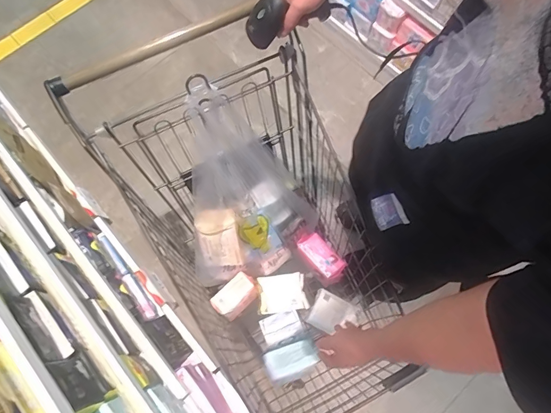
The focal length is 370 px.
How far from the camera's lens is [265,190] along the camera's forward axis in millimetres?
962

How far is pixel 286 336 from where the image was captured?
882 mm

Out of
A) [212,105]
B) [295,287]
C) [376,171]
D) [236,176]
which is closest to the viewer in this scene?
[376,171]

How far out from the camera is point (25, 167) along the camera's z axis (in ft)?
4.081

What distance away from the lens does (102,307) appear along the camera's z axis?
964 mm

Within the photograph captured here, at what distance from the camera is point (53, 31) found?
1.792 metres

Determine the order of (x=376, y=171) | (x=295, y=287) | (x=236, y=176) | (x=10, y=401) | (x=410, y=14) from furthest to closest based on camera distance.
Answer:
(x=410, y=14) > (x=295, y=287) > (x=236, y=176) > (x=376, y=171) > (x=10, y=401)

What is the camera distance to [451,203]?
1.173ft

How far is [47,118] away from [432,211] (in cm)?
174.1

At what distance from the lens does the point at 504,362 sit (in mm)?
318

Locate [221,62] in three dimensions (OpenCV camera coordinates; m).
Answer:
(-0.259, -0.683, 1.765)

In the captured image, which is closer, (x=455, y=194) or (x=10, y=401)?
(x=455, y=194)

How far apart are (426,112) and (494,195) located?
0.143 m

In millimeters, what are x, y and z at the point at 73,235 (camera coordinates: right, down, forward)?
(-619, 90, 1127)

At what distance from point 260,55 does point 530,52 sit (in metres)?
1.802

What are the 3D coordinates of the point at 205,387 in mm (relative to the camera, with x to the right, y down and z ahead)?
(-217, 564, 1156)

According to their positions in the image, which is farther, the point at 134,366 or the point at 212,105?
the point at 134,366

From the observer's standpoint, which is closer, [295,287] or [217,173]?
[217,173]

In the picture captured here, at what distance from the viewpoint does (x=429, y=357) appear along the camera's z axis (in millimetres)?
472

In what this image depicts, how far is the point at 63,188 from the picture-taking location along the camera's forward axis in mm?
1324

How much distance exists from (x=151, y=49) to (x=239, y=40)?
120.8cm

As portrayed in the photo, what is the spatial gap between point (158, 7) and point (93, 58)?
1.384ft

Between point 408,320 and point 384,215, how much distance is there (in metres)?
0.162
